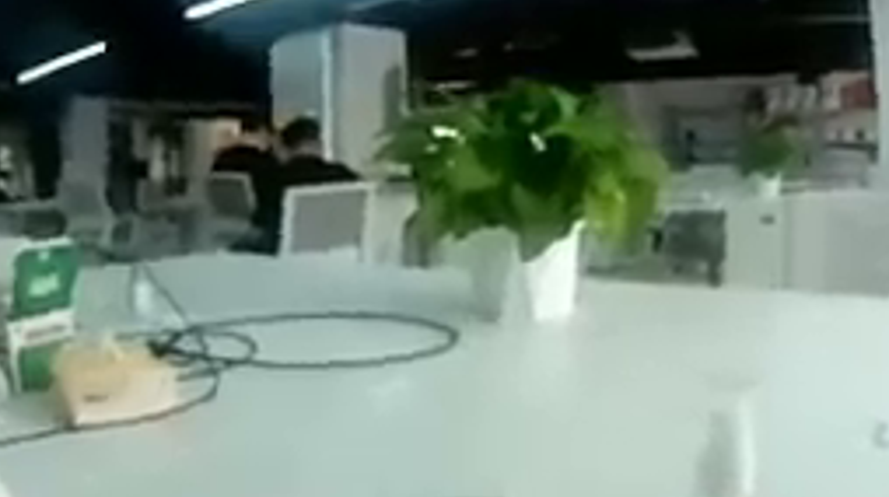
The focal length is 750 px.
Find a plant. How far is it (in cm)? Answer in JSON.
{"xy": [530, 162], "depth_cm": 87.0}
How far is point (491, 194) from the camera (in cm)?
86.9
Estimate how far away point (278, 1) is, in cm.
499.8
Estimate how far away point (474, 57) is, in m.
5.514
